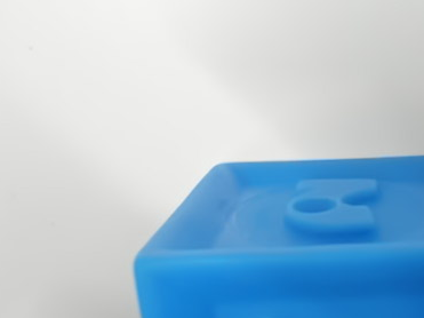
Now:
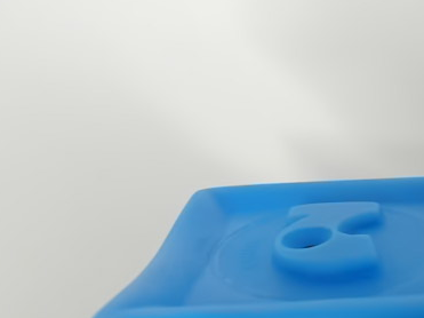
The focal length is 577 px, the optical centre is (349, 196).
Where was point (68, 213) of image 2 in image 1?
[3, 273]
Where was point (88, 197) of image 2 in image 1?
[31, 252]
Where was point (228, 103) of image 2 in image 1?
[225, 126]
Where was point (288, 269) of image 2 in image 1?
moved
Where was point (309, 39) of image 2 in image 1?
[342, 38]
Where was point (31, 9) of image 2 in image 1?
out of view
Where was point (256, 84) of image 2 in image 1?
[266, 100]
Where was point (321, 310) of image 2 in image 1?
moved
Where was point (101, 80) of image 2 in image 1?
[46, 92]
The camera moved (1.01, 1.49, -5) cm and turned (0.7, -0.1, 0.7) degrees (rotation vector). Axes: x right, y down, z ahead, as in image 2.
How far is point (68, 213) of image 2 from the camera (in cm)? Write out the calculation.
In image 1: (3, 273)
Lens distortion: too large to triangulate
Depth by eye: about 18.3 cm
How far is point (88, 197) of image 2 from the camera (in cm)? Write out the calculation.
In image 1: (31, 252)
Lens distortion: small
With the camera's turn undone = (31, 252) rotated by (-0.7, 0.1, -0.7) degrees = (33, 263)
Shift in y = 263 - 197 = 66 px
Pixels from centre = 263 - 196 = 67 px
Depth = (focal length * move down - pixels from centre * move ahead) / shift = (577 * 1.49 - 67 * (-5)) / 66 = (859.73 - (-335)) / 66 = 1194.73 / 66 = 18.1 cm
